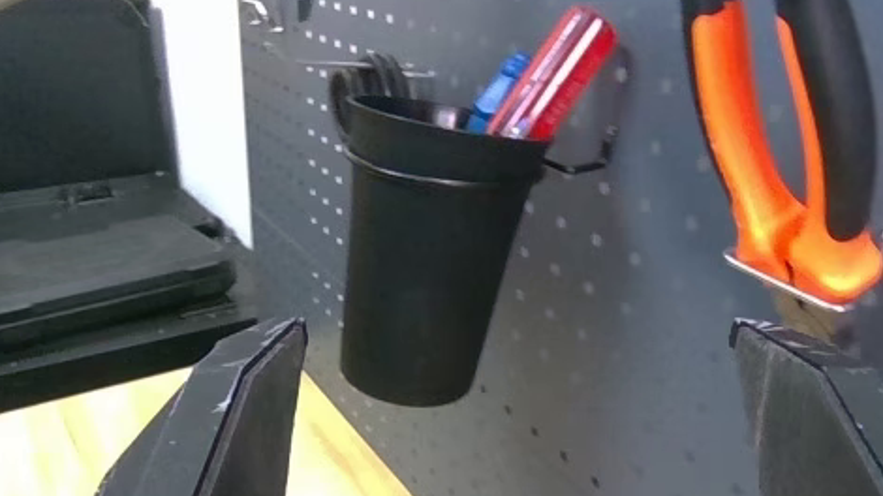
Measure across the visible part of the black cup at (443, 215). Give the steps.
Actual size ≈ 13.6 cm
Edges: (433, 404), (449, 108)
Apparent size = √((449 - 433)² + (404 - 108)²) = 296 px
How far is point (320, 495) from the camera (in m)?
0.55
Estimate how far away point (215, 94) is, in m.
1.08
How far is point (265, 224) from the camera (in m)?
0.71
